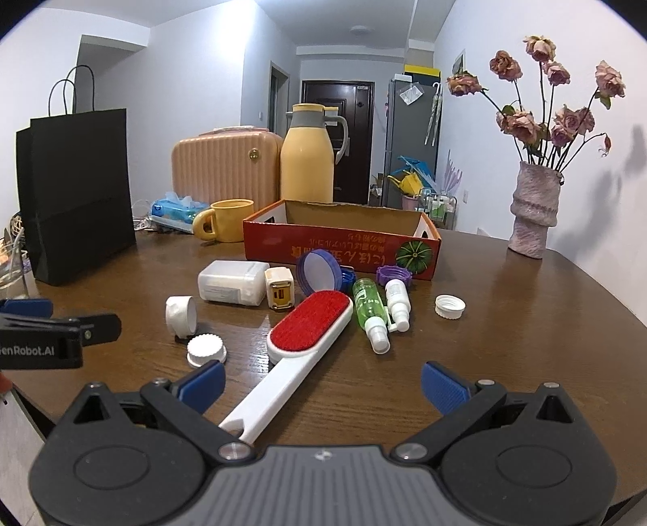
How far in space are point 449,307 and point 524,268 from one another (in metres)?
0.365

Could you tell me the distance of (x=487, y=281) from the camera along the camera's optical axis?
0.490m

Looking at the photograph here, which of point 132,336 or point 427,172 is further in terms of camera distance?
point 427,172

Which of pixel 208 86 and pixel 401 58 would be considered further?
pixel 401 58

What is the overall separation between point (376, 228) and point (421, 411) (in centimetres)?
50.5

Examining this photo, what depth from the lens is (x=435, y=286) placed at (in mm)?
457

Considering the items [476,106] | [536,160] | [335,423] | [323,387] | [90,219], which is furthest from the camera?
[476,106]

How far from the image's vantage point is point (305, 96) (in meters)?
4.180

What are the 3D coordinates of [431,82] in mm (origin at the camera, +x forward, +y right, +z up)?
(2510, 1152, 2254)

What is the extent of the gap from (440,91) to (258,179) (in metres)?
2.888

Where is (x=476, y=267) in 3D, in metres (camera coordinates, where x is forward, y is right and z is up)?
(0.549, 0.305, 0.050)

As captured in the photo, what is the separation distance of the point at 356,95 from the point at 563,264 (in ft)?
15.061

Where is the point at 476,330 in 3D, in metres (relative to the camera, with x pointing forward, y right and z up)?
(0.347, 0.193, -0.049)

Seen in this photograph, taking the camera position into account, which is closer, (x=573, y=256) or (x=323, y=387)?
(x=323, y=387)

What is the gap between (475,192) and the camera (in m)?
1.653

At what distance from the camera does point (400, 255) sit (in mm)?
462

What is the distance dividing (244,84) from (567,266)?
3085 millimetres

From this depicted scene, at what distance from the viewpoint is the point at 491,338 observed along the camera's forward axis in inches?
13.03

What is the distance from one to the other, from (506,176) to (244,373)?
148.8 centimetres

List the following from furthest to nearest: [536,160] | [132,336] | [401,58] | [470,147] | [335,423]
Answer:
1. [401,58]
2. [470,147]
3. [536,160]
4. [132,336]
5. [335,423]

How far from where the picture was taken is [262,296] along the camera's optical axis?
1.260 feet

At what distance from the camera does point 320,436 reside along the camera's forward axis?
0.211 m

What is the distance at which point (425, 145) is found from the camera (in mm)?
2791
